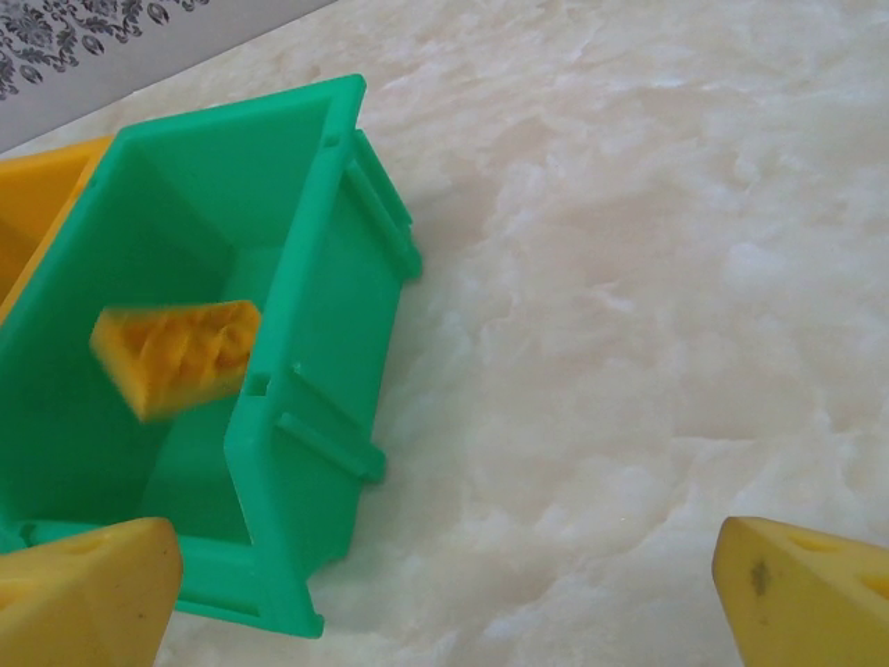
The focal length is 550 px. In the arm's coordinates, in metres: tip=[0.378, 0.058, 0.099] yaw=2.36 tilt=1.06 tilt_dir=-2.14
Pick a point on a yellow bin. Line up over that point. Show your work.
Yellow bin: pixel (42, 184)
Spot straight below the gripper: (549, 606)
Gap right in the image ~ -0.211 m
Gap up in the image ~ 0.184 m
Image right, in the arm's axes = (cos(yaw), sin(yaw)) = (cos(2.36), sin(2.36)) = (-0.710, 0.704)
Image up, in the arm's axes = (-sin(yaw), cos(yaw)) = (-0.704, -0.710)
Move = gap right * image right + gap up * image up = -0.211 * (-0.710, 0.704) + 0.184 * (-0.704, -0.710) = (0.020, -0.279) m
New position = tip + move = (0.378, 0.058) + (0.020, -0.279) = (0.398, -0.221) m
Distance to move = sqrt(0.020**2 + (-0.279)**2) = 0.280 m
Already lined up (within 0.02 m)? 0.280 >= 0.02, so no
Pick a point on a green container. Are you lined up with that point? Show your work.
Green container: pixel (260, 200)
Spot straight below the gripper: (549, 606)
Gap right in the image ~ -0.105 m
Gap up in the image ~ 0.167 m
Image right, in the arm's axes = (cos(yaw), sin(yaw)) = (cos(2.36), sin(2.36)) = (-0.710, 0.704)
Image up, in the arm's axes = (-sin(yaw), cos(yaw)) = (-0.704, -0.710)
Move = gap right * image right + gap up * image up = -0.105 * (-0.710, 0.704) + 0.167 * (-0.704, -0.710) = (-0.043, -0.192) m
New position = tip + move = (0.378, 0.058) + (-0.043, -0.192) = (0.335, -0.134) m
Distance to move = sqrt((-0.043)**2 + (-0.192)**2) = 0.197 m
Lined up (within 0.02 m)? 0.197 >= 0.02, so no
